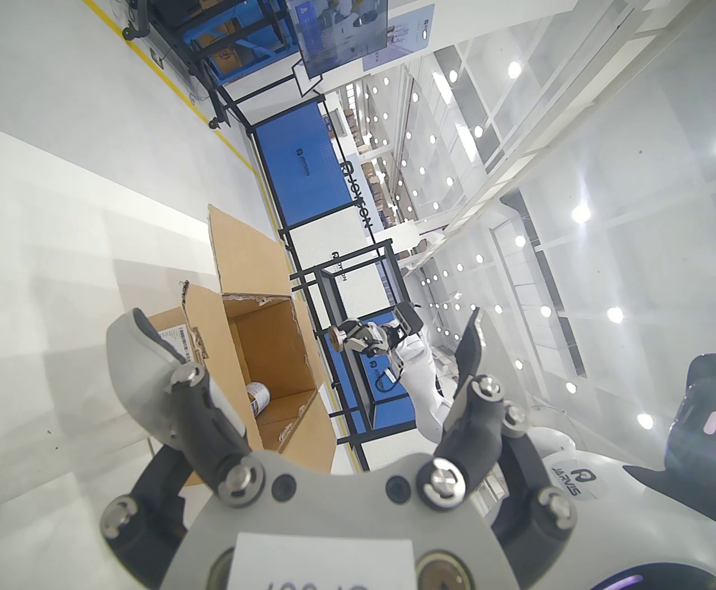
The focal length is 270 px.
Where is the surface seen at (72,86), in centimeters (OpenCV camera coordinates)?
(-125.8, -100.0, 109.5)

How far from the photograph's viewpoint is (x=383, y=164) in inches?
220.16

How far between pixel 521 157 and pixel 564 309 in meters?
2.595

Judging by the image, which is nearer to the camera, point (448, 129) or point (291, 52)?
point (291, 52)

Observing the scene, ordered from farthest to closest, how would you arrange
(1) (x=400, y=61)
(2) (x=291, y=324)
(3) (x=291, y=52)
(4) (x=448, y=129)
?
(4) (x=448, y=129), (1) (x=400, y=61), (3) (x=291, y=52), (2) (x=291, y=324)

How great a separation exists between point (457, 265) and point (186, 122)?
219.80 inches

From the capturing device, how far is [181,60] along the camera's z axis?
7.417 feet

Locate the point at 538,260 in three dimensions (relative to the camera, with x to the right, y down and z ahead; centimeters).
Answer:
(345.0, -69.1, 457.1)

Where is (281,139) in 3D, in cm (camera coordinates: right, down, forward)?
(-80.2, -211.2, 345.7)

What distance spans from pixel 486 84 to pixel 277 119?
3191mm

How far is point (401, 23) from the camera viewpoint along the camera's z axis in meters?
2.633

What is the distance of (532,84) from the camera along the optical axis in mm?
3411

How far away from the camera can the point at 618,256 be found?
3449 mm

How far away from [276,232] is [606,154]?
448.7 cm

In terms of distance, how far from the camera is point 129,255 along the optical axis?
1.349 ft

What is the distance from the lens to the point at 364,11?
2.066 meters

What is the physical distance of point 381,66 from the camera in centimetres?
315.0

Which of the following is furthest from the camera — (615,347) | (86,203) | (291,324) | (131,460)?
(615,347)

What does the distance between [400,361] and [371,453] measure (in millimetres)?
3298

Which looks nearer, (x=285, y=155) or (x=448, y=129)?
(x=285, y=155)

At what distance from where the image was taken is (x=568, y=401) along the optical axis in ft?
15.261

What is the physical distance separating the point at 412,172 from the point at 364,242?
3216mm

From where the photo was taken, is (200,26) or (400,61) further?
(400,61)
